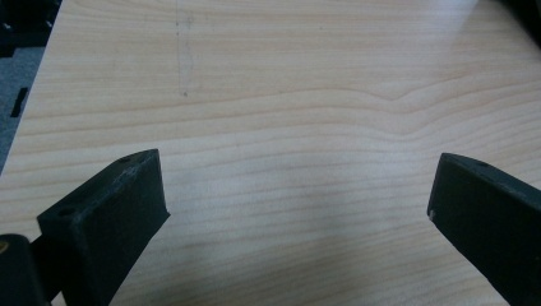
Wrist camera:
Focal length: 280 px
### If I'm looking through this camera, how far away is pixel (513,47)? A rough figure will do.
20cm

### If I'm looking through this camera, how far away is pixel (415,83)? A rough figure will do.
17cm

### If I'm looking through this camera, how far away is pixel (195,105)? A rough figure will do.
15cm

### If I'm looking through this camera, how far away is pixel (50,64)? A rough figure will do.
16cm

### If I'm looking through this camera, how far away is pixel (234,232)? A rough figure will do.
12cm

### If I'm looking through this camera, how far away is pixel (198,21)? A rough figure will do.
19cm

### depth of pixel (380,140)
A rough figure will do.
15cm

### Checking: how far is pixel (513,47) from pixel (234,232)? A rough figure will do.
24cm

